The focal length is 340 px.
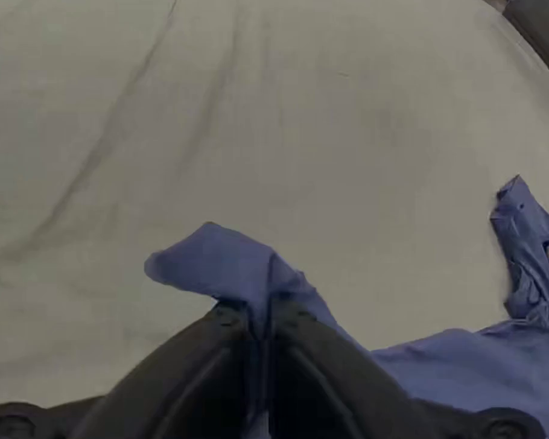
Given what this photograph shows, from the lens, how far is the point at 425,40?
54.7 cm

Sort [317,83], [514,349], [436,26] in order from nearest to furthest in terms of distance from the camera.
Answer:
[514,349], [317,83], [436,26]

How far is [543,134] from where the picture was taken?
21.16 inches

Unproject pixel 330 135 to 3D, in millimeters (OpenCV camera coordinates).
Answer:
(60, -87, 348)

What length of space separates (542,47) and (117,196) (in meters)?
1.28

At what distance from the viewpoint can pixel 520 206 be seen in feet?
1.19

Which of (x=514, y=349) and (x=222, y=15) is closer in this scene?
(x=514, y=349)

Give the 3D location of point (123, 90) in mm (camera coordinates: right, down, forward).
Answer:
(-148, -121, 295)

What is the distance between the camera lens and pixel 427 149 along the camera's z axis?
387 mm

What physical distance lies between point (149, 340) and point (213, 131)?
7.43 inches

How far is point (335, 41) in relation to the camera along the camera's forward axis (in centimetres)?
44.3

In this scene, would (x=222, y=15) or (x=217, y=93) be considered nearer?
(x=217, y=93)

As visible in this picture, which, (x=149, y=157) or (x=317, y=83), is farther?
(x=317, y=83)

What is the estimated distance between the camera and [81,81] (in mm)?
285

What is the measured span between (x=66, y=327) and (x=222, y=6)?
432mm

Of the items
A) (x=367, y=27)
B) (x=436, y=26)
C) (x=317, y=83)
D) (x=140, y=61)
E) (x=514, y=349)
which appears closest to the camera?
(x=514, y=349)

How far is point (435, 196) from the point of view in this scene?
354 mm

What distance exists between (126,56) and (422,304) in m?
0.38

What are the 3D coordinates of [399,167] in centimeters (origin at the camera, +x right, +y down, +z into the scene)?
(13.7, -5.3, 35.7)

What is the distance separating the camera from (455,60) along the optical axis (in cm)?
55.1

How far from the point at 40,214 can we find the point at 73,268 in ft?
0.17

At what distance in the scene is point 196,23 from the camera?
37.4 cm
